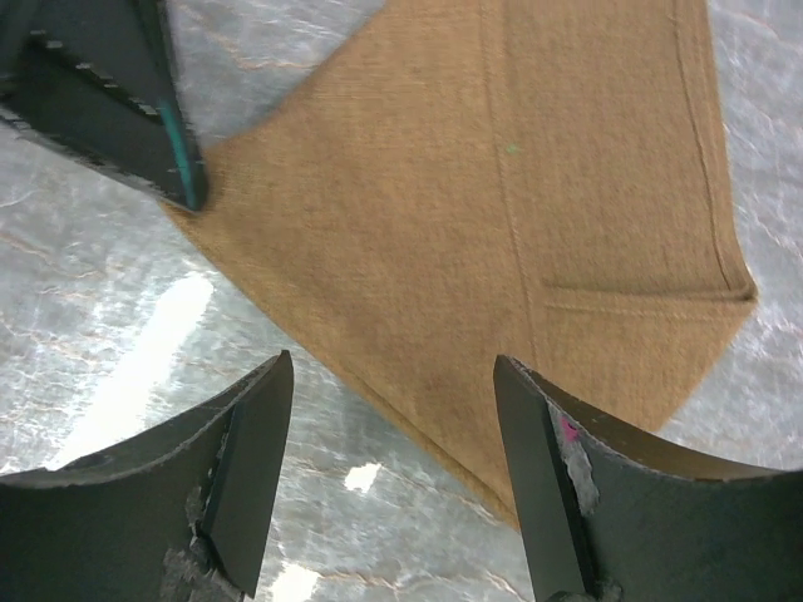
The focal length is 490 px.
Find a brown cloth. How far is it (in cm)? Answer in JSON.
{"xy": [494, 178], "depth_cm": 25.7}
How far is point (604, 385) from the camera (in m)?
0.255
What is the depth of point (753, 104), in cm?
29.1
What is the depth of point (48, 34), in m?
0.127
